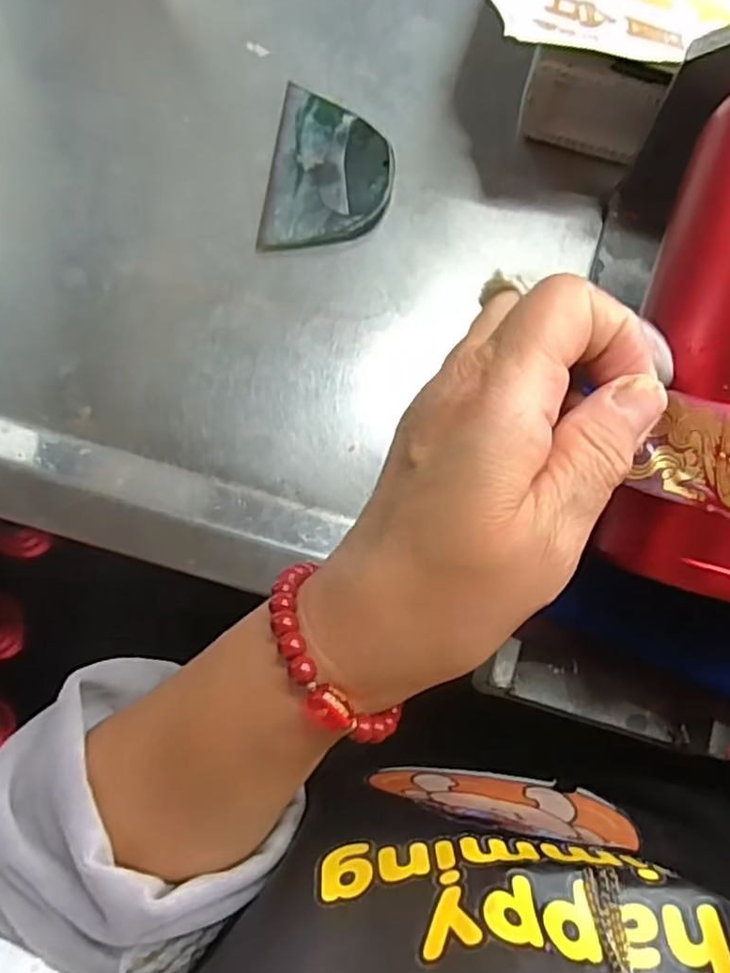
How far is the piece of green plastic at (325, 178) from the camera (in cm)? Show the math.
Edges: (292, 82), (292, 250)
Actual span ~ 8.3 cm
Span in pixels = 250 - 82 = 168 px
Focal length ~ 680 px
Distance = focal length * actual span / span in pixels = 680 * 8.3 / 168 = 33.6 cm
